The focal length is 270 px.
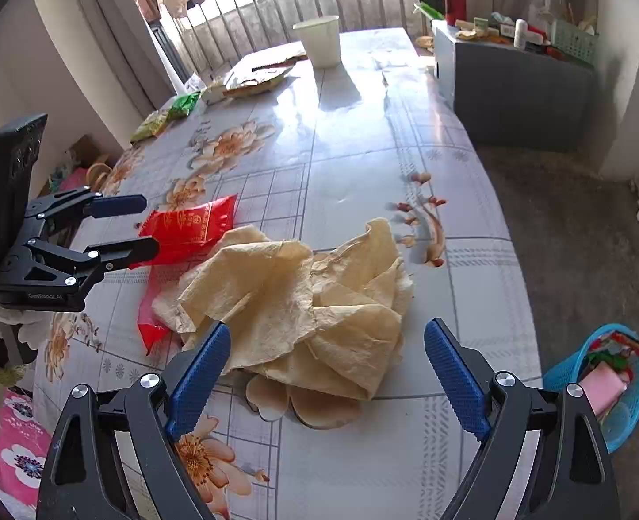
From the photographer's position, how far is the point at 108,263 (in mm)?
134

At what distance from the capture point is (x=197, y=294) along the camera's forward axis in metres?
0.168

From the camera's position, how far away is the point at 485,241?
16.4cm

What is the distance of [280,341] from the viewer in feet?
0.489

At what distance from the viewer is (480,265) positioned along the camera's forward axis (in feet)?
0.515

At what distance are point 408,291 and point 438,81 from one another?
1.104 metres

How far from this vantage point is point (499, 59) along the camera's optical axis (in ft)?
1.645

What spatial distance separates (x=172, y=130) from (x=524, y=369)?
0.578 metres

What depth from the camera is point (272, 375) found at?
146 mm

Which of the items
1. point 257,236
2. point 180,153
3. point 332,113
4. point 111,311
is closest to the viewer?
point 257,236

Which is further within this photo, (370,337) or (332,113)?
(332,113)

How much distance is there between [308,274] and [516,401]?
0.127m

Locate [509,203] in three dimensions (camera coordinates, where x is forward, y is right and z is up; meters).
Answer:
(0.672, 0.582, 0.169)

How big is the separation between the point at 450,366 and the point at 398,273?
0.073m

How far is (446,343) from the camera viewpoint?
0.090 meters

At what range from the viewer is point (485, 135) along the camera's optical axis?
76.5cm

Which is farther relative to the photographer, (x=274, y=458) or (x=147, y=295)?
(x=147, y=295)

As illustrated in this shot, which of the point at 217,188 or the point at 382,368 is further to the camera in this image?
the point at 217,188

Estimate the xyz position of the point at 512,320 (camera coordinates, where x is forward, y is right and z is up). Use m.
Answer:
(0.135, 0.119, -0.039)

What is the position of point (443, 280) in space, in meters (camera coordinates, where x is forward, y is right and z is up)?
(0.160, 0.078, -0.013)

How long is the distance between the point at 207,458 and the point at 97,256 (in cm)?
15.2

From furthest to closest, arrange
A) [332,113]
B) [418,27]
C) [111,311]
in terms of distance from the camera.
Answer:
[418,27], [332,113], [111,311]

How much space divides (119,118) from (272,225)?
1.253 meters
